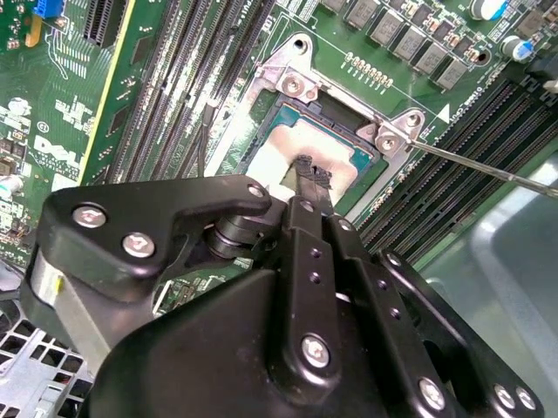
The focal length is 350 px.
Where in the image do you see the cpu, and how far from the camera (in inches)? Answer: (277, 146), 5.8 inches
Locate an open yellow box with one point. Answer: Not found.
